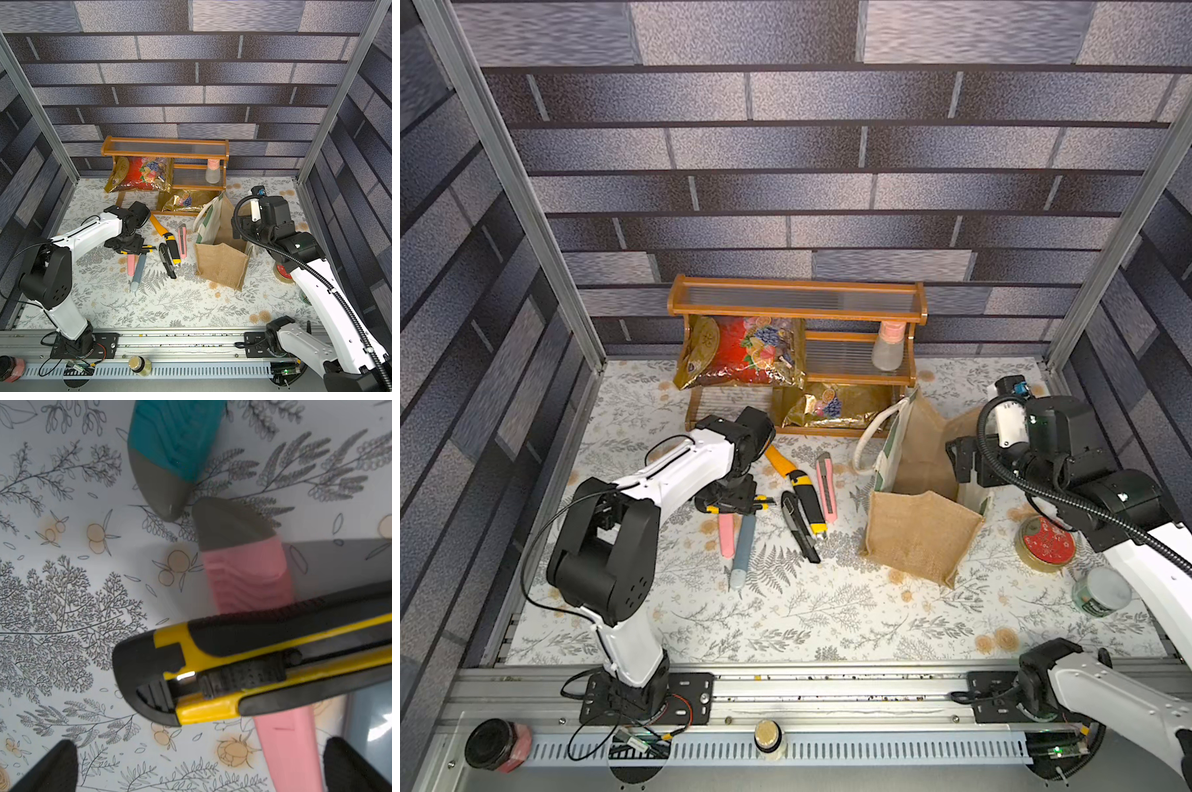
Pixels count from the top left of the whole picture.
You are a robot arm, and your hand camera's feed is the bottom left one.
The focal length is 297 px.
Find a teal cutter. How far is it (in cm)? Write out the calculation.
Position in the image: (181, 400)
Edge pixels: (135, 402), (219, 425)
Size in pixels = √((219 − 135)² + (425 − 402)²) = 87 px
True size ≈ 3.4 cm
Distance = focal length × true size / size in pixels = 297 × 3.4 / 87 = 11.6 cm
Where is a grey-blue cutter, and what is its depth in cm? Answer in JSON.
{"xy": [387, 723], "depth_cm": 12.6}
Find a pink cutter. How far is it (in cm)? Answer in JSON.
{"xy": [249, 577], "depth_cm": 12.0}
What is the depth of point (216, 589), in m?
0.128
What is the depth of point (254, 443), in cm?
11.9
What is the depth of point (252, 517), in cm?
12.1
